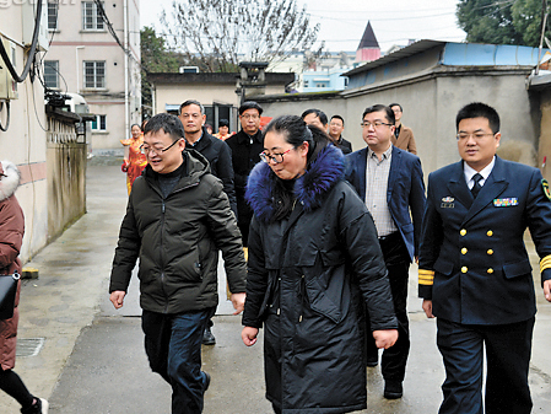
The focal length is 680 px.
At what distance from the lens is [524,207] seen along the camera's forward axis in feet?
11.0

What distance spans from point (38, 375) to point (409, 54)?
39.8 feet

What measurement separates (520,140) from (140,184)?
11212 millimetres

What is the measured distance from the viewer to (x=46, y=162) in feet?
34.0

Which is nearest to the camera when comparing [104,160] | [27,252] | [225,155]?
[225,155]

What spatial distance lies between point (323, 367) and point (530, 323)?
1.25m

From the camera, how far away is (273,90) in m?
25.8

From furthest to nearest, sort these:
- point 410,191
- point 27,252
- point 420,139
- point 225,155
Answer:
1. point 420,139
2. point 27,252
3. point 225,155
4. point 410,191

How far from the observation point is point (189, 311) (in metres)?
3.51

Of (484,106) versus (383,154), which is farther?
(383,154)

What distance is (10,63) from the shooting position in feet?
24.5

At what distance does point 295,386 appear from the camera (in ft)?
9.15

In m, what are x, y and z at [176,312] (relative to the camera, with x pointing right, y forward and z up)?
(-0.52, 3.48, -0.55)

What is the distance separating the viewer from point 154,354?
3.62 m

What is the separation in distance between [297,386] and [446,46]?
37.9ft

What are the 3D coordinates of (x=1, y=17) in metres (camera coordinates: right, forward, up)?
(-3.25, 7.87, 2.25)

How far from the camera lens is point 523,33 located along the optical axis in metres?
30.7

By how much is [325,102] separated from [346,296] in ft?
55.8

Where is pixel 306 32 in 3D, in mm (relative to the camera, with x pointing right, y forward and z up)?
(1367, 30323, 7812)

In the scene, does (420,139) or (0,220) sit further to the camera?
(420,139)

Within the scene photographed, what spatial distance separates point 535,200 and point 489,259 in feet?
1.19

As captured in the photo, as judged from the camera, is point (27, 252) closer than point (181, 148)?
No

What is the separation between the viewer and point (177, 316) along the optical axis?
3.52 meters
